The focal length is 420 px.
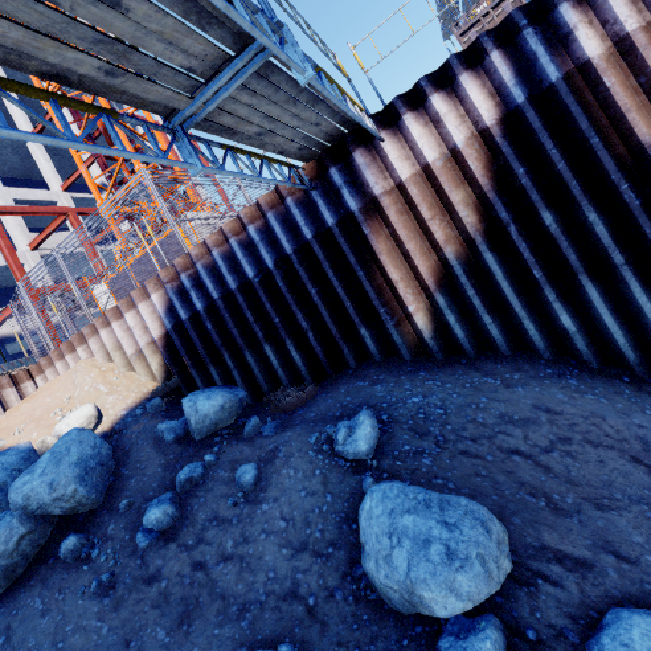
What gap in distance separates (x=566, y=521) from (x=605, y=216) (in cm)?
435

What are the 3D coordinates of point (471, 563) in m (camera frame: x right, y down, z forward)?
(1.15, 1.87, 3.65)

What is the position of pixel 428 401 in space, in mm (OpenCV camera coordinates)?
(1538, 1124, 6708)

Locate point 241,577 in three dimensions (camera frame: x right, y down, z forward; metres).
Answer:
(-1.00, 2.91, 5.14)

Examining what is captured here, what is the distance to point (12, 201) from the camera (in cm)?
2184

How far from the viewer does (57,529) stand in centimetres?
663

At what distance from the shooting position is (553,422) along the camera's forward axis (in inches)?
239

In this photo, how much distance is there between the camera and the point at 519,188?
22.0 feet

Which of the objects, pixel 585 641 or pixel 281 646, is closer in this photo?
pixel 585 641

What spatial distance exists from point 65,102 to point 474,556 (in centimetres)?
483

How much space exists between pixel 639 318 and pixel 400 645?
563cm

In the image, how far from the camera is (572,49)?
608 cm

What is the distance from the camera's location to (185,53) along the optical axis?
3.36 m

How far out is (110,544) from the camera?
603 cm

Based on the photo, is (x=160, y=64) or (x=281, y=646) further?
(x=281, y=646)

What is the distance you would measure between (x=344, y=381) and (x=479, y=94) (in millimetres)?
5240

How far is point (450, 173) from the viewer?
22.9 feet

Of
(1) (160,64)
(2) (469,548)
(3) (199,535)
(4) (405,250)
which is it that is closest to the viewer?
(1) (160,64)

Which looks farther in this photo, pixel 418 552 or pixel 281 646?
pixel 281 646

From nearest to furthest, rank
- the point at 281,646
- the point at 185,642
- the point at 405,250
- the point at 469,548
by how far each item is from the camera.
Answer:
the point at 469,548 < the point at 281,646 < the point at 185,642 < the point at 405,250

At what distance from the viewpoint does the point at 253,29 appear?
2742 mm

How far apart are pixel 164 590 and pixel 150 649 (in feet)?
2.13

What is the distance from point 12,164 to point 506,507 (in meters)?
33.2
